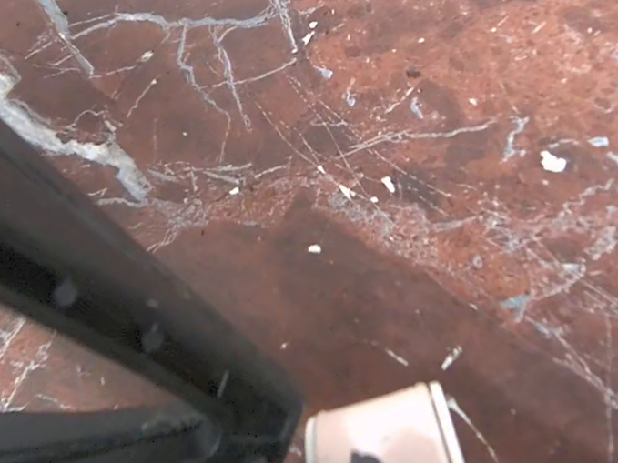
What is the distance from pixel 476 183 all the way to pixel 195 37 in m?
0.111

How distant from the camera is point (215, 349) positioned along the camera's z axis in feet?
0.299

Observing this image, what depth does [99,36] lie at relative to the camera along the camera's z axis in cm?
22.3

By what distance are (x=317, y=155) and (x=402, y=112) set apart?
0.090 feet

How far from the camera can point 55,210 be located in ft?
0.256

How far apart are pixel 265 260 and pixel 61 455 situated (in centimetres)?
7.7

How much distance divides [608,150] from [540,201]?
2.2 cm

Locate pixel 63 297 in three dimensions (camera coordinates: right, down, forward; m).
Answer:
(-0.029, 0.007, 0.075)

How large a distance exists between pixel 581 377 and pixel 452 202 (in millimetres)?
47

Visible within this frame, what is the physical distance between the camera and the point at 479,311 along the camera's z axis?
147 mm

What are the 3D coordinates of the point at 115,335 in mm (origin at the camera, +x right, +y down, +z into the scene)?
(-25, 12, 81)

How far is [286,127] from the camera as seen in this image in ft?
0.603

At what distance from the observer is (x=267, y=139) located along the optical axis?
183 mm

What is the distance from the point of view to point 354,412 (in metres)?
0.117

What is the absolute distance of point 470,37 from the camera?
181mm

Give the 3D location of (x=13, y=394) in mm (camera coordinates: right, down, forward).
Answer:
(-77, 39, 168)

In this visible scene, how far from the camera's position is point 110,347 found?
8.2cm

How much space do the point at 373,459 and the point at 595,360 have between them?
0.067 metres
